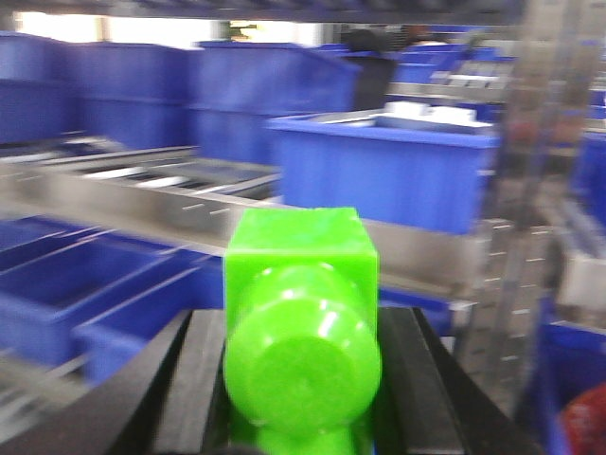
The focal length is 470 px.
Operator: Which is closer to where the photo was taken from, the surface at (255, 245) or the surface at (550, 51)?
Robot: surface at (255, 245)
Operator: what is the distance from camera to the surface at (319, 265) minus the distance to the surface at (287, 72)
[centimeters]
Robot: -106.0
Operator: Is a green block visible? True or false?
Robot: true
